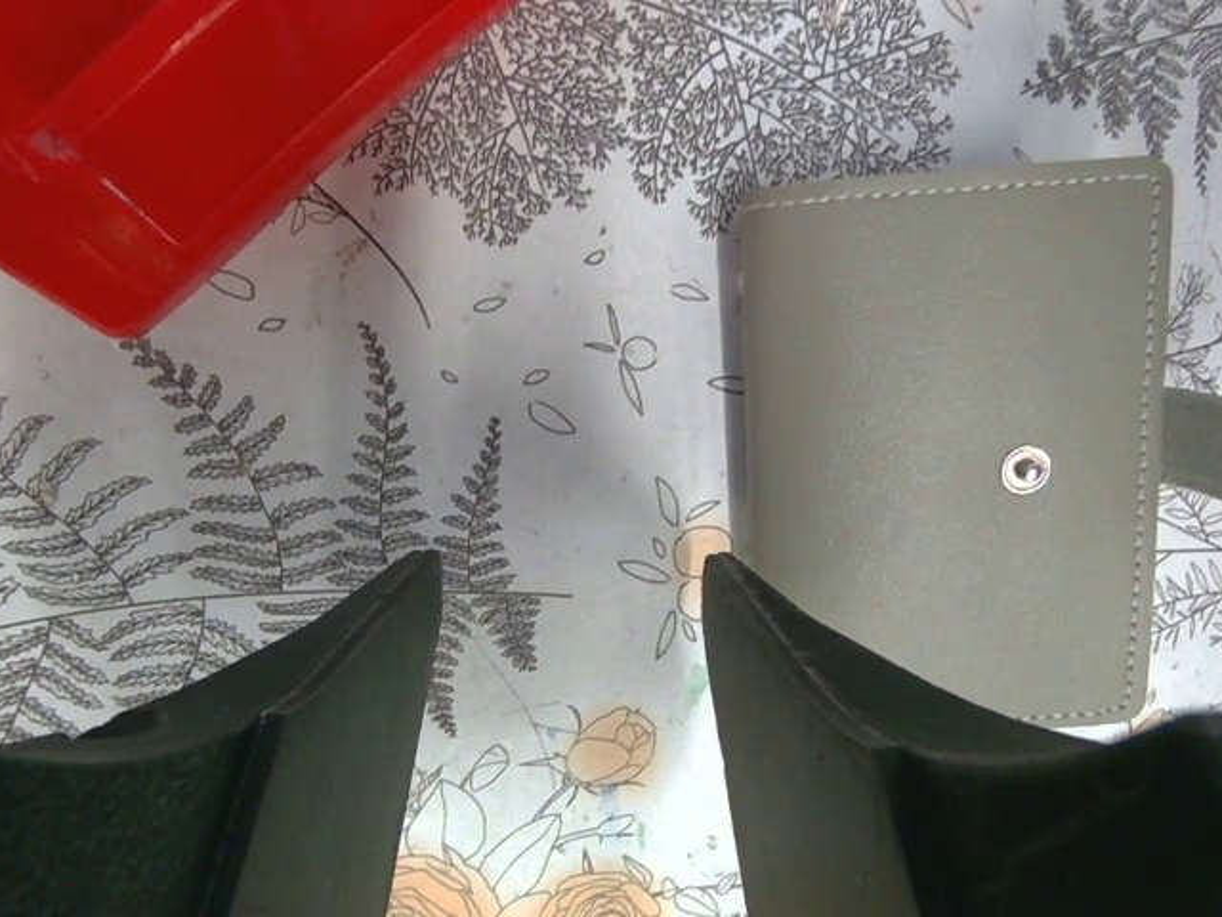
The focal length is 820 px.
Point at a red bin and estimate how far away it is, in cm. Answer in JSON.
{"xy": [100, 132], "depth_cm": 9.1}
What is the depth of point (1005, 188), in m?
0.141
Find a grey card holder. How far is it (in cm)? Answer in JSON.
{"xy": [953, 295], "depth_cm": 14.4}
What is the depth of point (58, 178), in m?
0.089
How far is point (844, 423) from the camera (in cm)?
15.0
